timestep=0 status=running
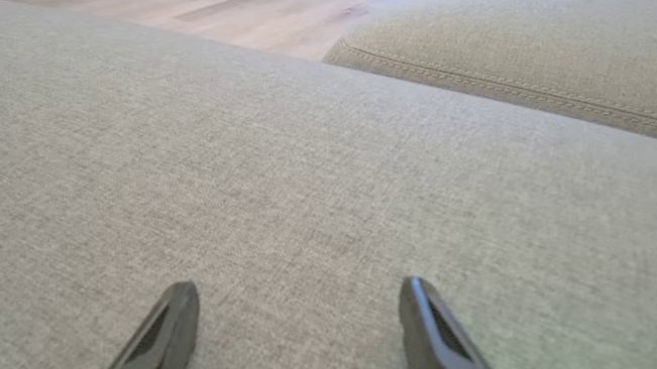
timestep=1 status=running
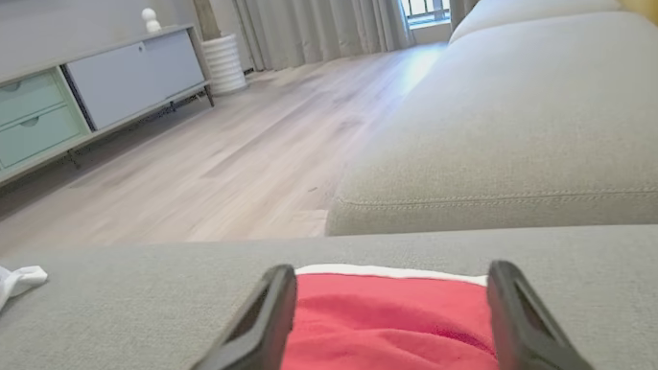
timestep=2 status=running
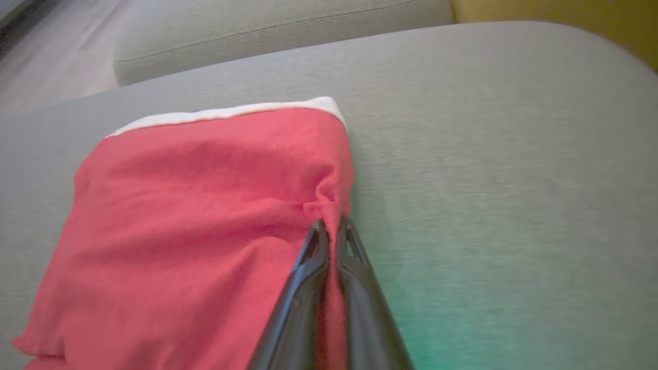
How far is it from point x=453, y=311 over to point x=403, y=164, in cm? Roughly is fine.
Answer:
9
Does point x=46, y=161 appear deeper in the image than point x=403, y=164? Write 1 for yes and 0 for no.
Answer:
1
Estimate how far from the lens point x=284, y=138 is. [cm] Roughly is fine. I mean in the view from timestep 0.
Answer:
18
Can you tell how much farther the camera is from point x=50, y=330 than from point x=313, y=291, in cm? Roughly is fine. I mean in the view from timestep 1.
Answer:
13
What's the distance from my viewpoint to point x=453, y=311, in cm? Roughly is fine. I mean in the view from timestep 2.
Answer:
11
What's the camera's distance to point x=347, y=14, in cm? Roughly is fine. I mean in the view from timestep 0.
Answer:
196
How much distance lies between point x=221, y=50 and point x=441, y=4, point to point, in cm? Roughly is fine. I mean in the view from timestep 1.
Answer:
164
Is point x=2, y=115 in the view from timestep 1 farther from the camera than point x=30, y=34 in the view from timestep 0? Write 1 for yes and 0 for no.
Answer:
1
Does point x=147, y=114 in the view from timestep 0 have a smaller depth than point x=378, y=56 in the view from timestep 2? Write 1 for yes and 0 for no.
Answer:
1
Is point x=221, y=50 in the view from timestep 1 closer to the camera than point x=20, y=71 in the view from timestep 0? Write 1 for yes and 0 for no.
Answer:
0
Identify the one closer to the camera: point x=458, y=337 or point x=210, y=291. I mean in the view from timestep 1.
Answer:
point x=458, y=337
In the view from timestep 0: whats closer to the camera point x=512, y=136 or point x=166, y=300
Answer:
point x=166, y=300
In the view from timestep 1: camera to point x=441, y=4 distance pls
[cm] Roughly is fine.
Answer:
363
